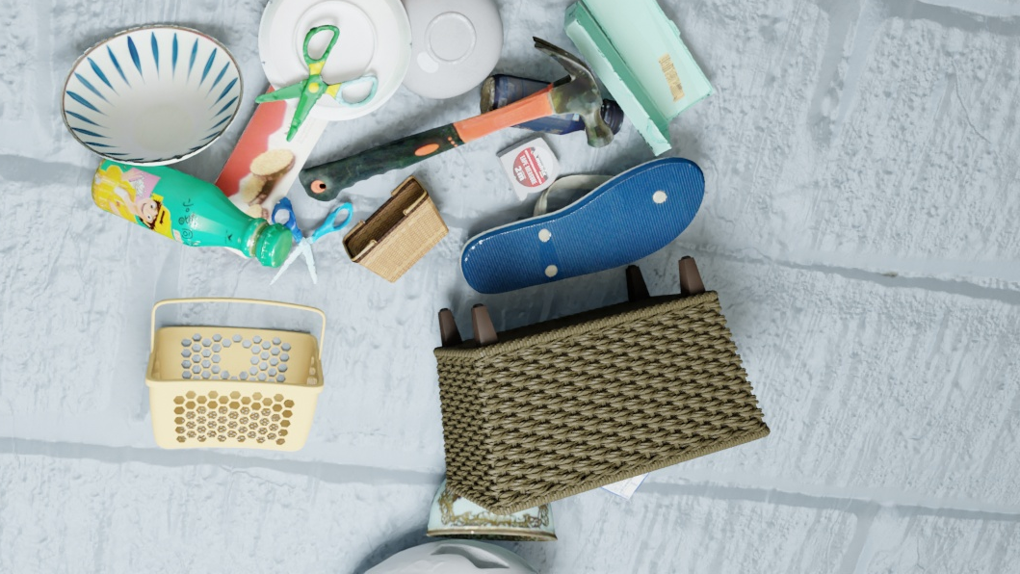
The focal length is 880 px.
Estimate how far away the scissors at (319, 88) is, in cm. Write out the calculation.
Edges: (287, 140), (372, 74)
Real size across the line of sight ≈ 10.9 cm
Size in the image = sqrt((372 - 287)^2 + (140 - 74)^2) = 108 px
Distance from the camera = focal length * real size / size in the image = 880 * 10.9 / 108 = 88.8 cm
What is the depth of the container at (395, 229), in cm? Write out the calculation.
Edges: (352, 261), (428, 193)
Real size across the line of sight ≈ 11.5 cm
Size in the image = sqrt((428 - 352)^2 + (261 - 193)^2) = 102 px
Distance from the camera = focal length * real size / size in the image = 880 * 11.5 / 102 = 99.2 cm
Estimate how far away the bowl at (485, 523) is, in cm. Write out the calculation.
Edges: (430, 509), (552, 517)
Real size across the line of sight ≈ 15.0 cm
Size in the image = sqrt((552 - 430)^2 + (517 - 509)^2) = 122 px
Distance from the camera = focal length * real size / size in the image = 880 * 15.0 / 122 = 108.2 cm
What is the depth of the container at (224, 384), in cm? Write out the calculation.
Edges: (145, 373), (323, 373)
Real size across the line of sight ≈ 19.5 cm
Size in the image = 323 - 145 = 178 px
Distance from the camera = focal length * real size / size in the image = 880 * 19.5 / 178 = 96.4 cm
